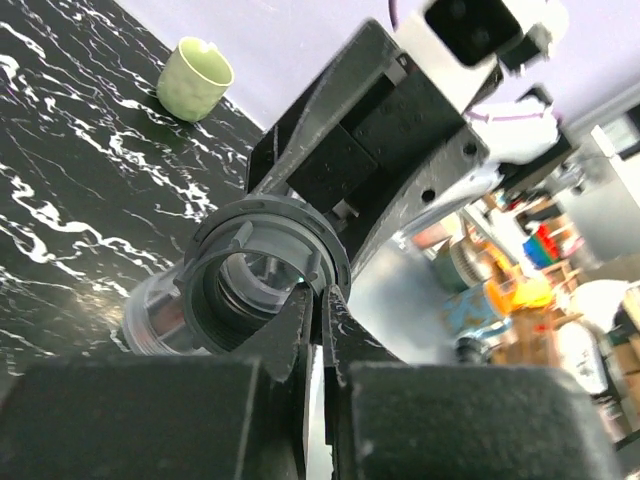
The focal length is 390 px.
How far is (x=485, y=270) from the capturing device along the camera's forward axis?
34.48 inches

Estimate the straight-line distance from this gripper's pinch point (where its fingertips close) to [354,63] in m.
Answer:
0.118

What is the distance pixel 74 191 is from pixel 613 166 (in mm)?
1044

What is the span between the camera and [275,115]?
768 millimetres

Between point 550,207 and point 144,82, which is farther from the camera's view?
point 550,207

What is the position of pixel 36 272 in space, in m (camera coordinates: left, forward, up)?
(0.263, 0.356, -0.027)

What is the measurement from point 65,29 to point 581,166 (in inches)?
41.18

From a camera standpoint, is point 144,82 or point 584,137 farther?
point 584,137

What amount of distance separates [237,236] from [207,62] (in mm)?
545

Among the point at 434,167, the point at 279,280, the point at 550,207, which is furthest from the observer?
the point at 550,207

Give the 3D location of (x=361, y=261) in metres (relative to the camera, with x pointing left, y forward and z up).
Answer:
(-0.019, 0.190, -0.009)

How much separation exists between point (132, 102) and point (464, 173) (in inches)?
19.64

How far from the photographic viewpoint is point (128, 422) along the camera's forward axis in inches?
1.20

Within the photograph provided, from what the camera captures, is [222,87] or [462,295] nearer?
[222,87]

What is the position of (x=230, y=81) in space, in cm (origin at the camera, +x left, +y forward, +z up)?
(13.4, 57.3, 23.9)

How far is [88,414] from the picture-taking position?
3.1cm

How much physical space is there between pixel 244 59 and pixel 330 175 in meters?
0.575

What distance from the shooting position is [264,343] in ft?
0.290

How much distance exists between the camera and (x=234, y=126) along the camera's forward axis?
672 millimetres

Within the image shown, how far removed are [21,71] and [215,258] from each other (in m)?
0.482

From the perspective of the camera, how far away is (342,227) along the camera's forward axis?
0.245 m

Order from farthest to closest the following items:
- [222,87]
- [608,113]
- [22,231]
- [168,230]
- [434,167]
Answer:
[608,113]
[222,87]
[168,230]
[22,231]
[434,167]

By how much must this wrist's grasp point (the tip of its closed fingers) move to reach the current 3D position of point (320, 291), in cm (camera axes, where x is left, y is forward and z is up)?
(-0.2, -0.8, 0.2)

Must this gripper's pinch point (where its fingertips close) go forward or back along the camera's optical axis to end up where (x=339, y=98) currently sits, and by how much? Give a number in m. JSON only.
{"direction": "forward", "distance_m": 0.044}

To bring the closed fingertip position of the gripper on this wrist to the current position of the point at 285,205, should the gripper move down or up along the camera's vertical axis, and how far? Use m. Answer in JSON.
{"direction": "up", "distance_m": 0.034}

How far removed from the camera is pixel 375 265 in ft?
2.510

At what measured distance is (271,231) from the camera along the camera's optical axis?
14.2 cm
